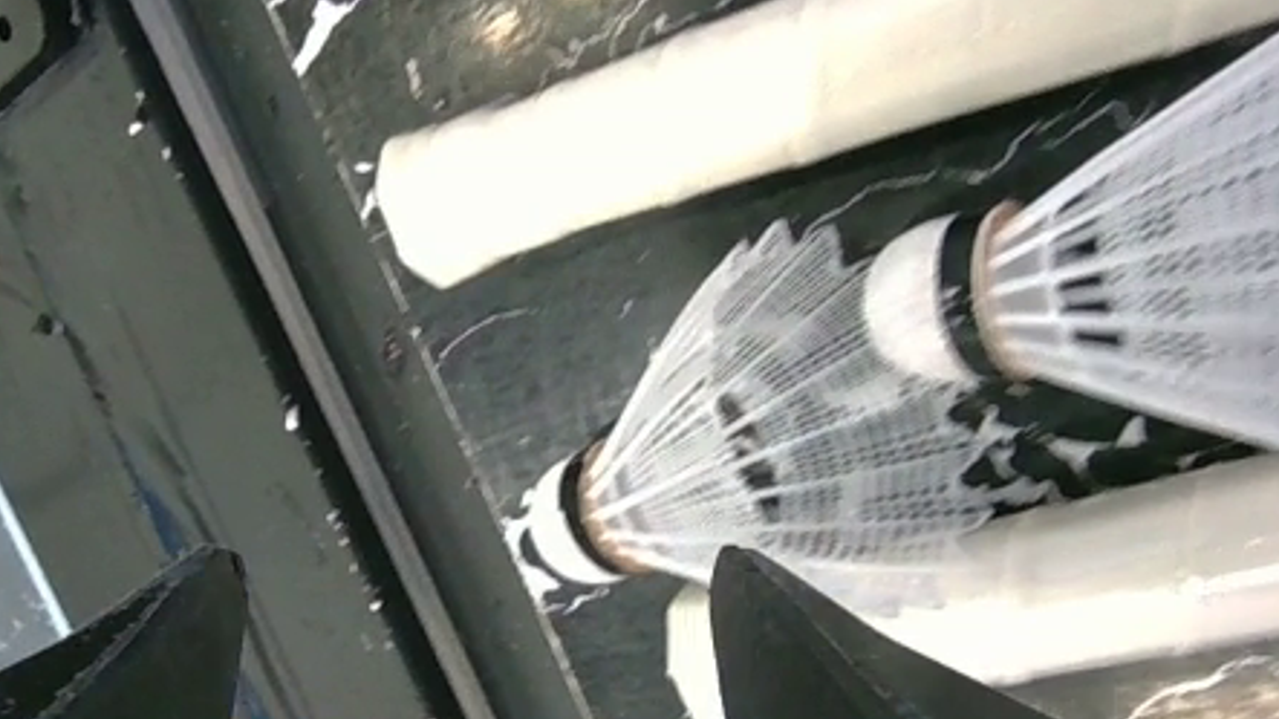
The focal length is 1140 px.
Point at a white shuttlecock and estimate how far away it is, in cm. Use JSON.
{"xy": [850, 451], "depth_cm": 20.9}
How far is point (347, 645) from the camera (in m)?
0.290
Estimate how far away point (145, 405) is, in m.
0.299
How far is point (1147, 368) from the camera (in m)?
0.149
